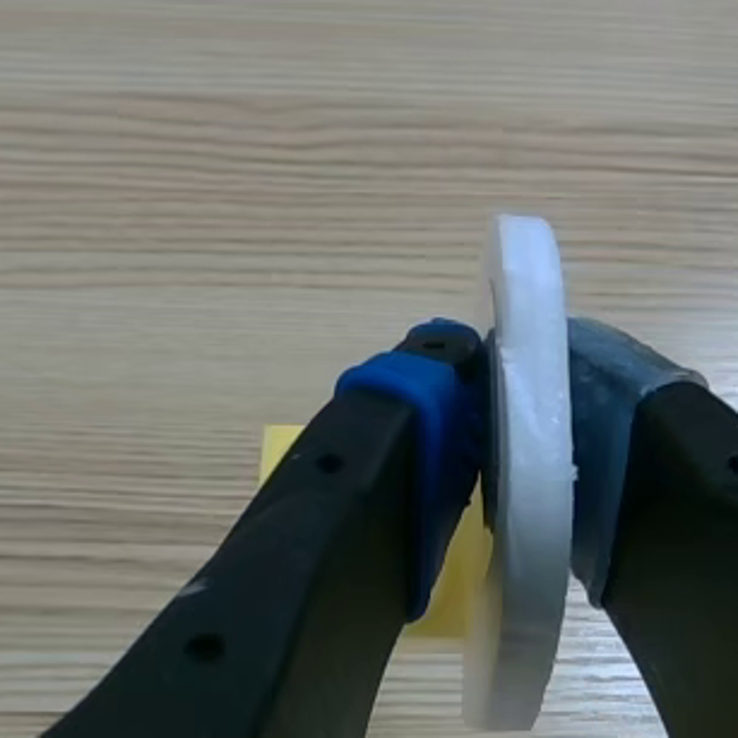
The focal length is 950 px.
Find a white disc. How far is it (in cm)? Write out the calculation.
Pixel: (525, 308)
Opposite edges: (511, 728), (540, 220)
Size in pixels = √((540 - 511)² + (728 - 220)²) = 509 px
Actual size ≈ 6.0 cm
Distance = focal length · actual size / size in pixels = 950 · 6.0 / 509 = 11.2 cm
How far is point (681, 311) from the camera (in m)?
0.256
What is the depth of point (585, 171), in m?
0.284
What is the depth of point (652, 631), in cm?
10.0
